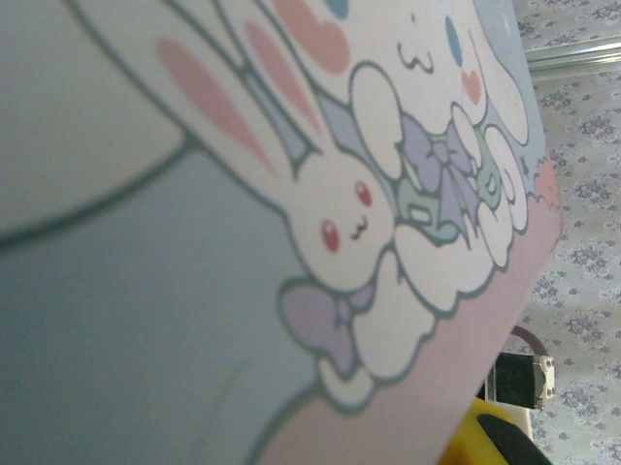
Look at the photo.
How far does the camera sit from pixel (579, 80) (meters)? 0.687 m
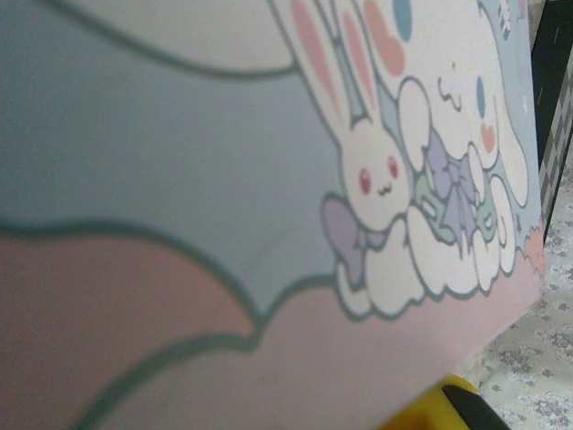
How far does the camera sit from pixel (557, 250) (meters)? 0.624 m
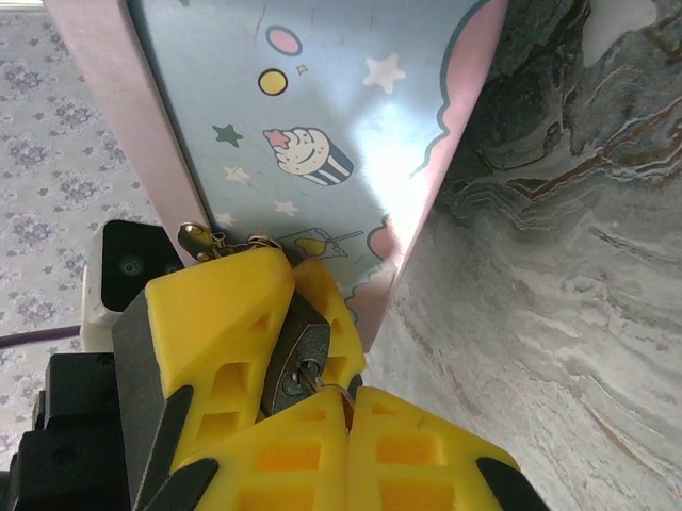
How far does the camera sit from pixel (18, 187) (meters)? 0.603 m
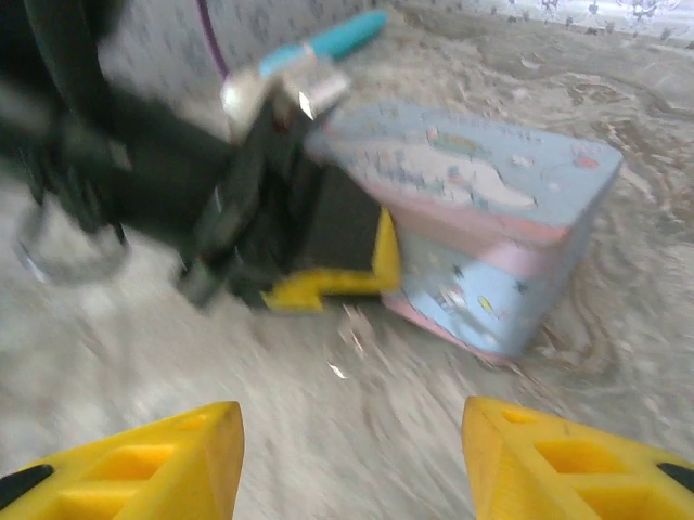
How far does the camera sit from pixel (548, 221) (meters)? 0.186 m
